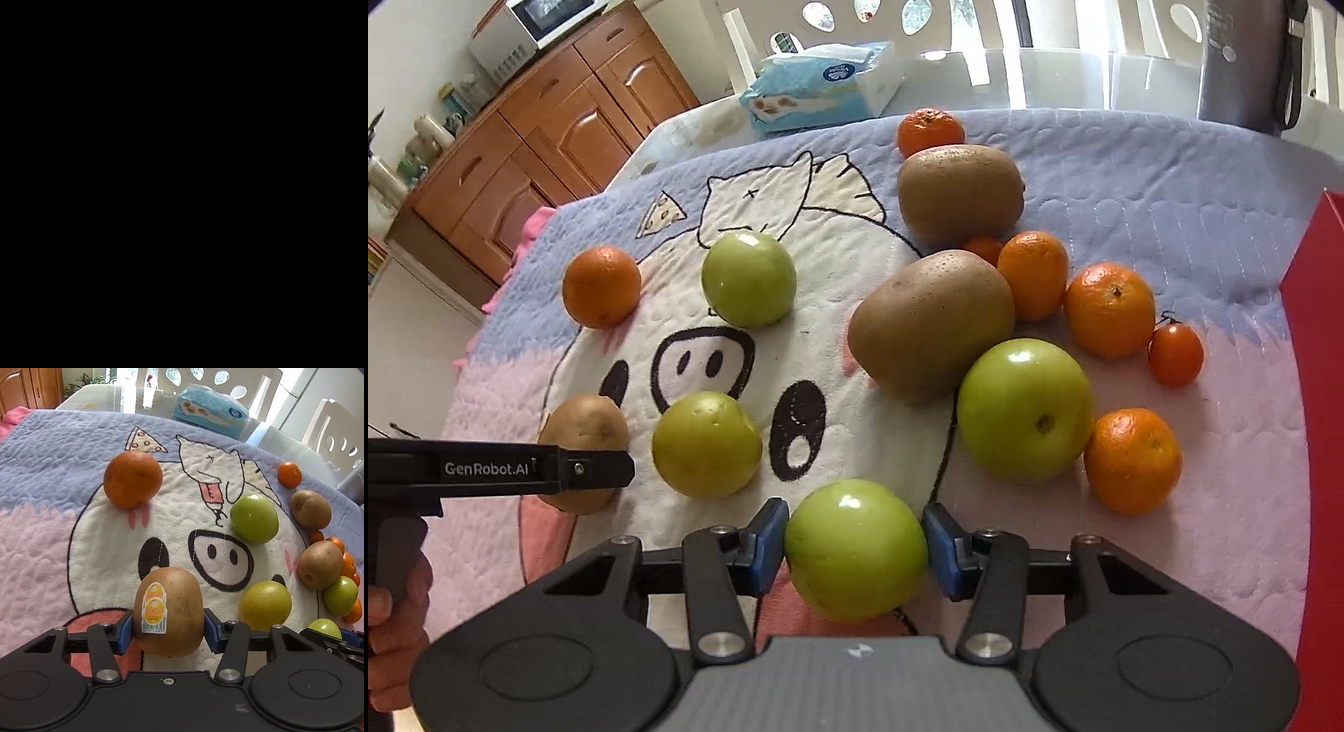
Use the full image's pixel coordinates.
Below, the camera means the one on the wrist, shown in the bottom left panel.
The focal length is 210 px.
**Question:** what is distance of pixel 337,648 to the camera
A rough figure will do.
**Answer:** 0.12 m

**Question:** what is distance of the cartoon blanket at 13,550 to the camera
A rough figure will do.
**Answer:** 0.15 m

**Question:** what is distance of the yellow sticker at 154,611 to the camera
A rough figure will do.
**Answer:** 0.12 m

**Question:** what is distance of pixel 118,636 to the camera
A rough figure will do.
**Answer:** 0.10 m

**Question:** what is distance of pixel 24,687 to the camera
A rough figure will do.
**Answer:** 0.04 m

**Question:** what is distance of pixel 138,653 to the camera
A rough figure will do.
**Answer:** 0.15 m

